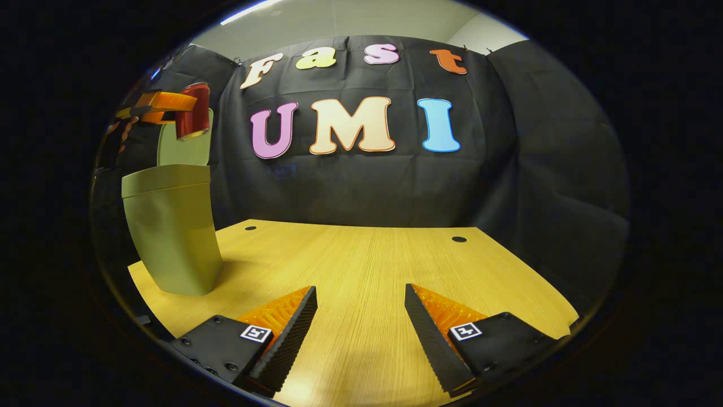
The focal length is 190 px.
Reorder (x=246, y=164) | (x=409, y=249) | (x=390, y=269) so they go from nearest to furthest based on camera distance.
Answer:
(x=390, y=269)
(x=409, y=249)
(x=246, y=164)

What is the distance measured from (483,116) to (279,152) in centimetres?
99.6

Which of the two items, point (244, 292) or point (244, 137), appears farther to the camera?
point (244, 137)

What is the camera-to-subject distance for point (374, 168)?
72.1 centimetres

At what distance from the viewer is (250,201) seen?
83.8 cm

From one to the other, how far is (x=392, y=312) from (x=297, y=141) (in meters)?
0.813

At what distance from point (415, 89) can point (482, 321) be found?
91.4 cm

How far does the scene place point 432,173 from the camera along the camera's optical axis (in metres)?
0.690

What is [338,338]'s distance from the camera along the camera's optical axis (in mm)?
185

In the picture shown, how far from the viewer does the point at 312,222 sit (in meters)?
0.813

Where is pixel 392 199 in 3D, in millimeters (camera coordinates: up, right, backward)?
(44, 125, -736)

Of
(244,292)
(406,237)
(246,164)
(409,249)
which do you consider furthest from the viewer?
(246,164)

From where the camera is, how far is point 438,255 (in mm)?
445

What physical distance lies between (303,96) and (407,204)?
0.776m

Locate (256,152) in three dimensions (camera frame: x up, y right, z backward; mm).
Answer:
(335, -545, -775)

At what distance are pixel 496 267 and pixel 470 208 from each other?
1.382ft

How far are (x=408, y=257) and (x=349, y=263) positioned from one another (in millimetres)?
155

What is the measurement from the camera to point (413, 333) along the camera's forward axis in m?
0.190

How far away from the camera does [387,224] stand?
0.761m

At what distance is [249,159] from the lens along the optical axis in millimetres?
788

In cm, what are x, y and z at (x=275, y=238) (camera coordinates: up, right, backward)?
(-11.7, -31.0, -58.5)

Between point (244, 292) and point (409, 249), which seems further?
point (409, 249)

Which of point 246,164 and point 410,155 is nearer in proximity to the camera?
point 410,155
